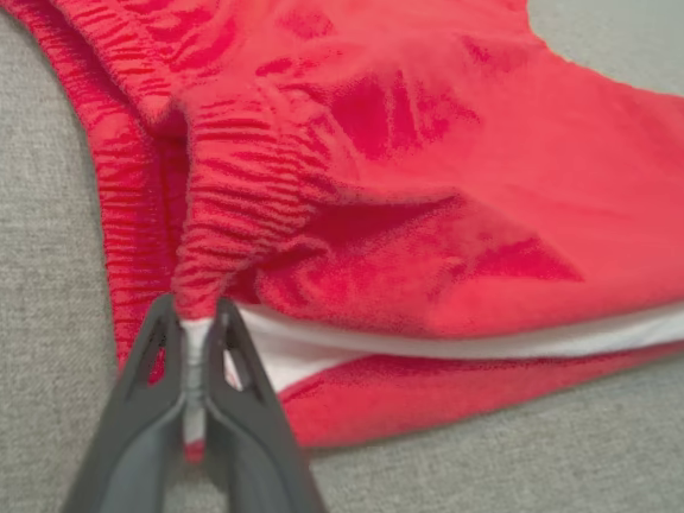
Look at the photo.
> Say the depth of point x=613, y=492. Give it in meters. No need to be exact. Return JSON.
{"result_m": 0.17}
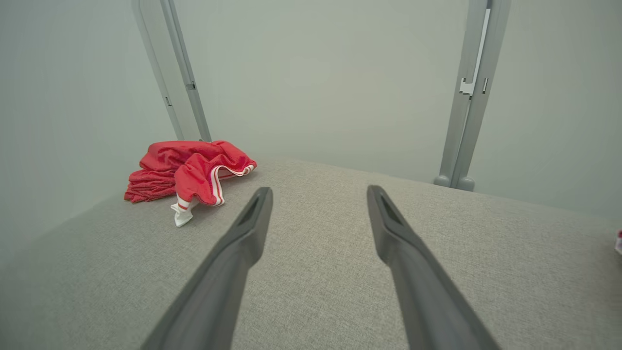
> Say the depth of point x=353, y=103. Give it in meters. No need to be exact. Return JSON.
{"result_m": 0.65}
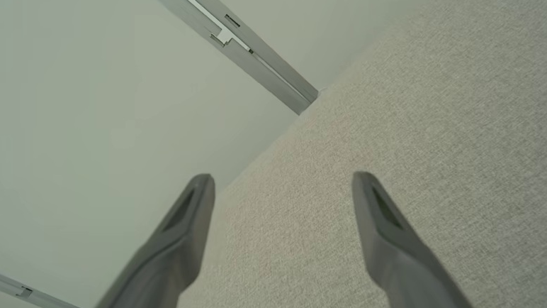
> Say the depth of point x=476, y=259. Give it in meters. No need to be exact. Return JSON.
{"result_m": 0.18}
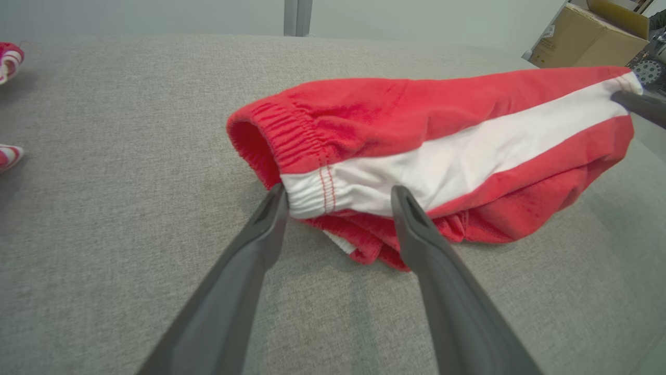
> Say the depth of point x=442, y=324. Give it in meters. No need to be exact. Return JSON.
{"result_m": 0.06}
